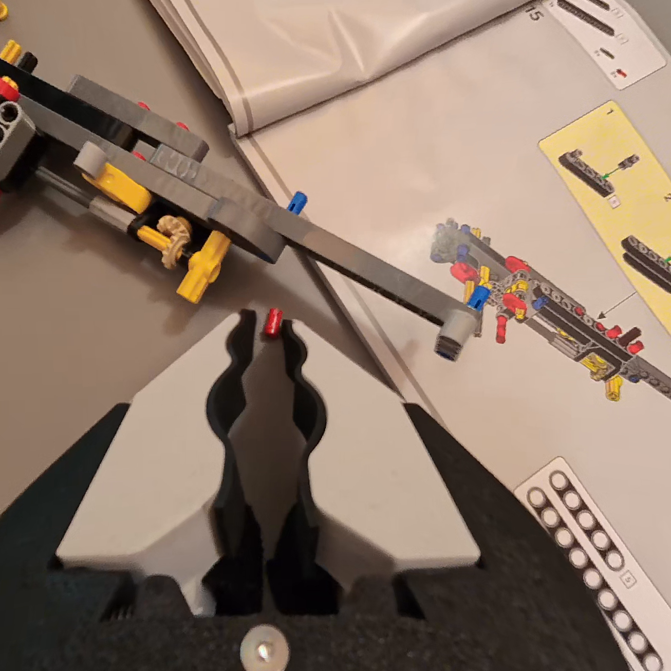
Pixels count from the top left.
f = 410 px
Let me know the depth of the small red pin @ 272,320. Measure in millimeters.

Approximately 148 millimeters.

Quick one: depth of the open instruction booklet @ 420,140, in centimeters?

Approximately 18.2 centimeters.

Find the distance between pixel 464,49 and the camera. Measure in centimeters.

Approximately 19.8 centimeters.

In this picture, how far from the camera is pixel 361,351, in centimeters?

Approximately 16.0 centimeters.

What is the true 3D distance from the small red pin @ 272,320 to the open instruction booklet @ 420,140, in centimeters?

Approximately 9.8 centimeters.

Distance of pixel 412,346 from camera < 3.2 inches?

No.

